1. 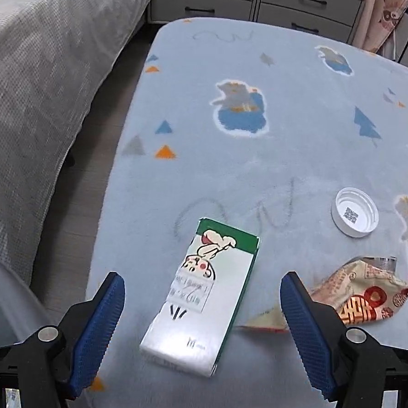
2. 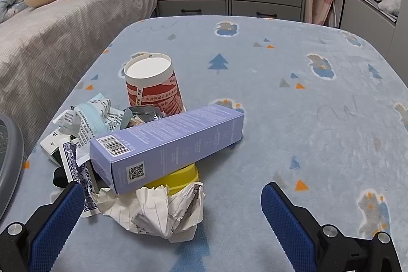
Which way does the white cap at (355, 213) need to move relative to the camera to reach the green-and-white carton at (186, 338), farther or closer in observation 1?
closer
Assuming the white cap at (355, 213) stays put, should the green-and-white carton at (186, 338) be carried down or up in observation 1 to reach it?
up
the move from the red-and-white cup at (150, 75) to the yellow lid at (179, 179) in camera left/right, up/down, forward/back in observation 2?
right by 2.9 cm / down by 9.6 cm / back by 3.6 cm
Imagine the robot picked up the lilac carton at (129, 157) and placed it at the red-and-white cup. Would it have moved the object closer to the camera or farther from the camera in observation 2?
farther
